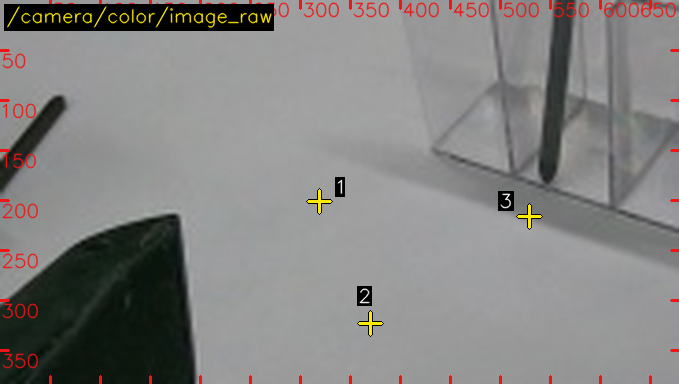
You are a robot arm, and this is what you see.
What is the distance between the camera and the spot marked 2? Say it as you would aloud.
ten inches
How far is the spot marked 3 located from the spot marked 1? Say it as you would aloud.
three inches
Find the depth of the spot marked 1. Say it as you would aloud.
thirteen inches
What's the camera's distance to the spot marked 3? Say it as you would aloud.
eleven inches
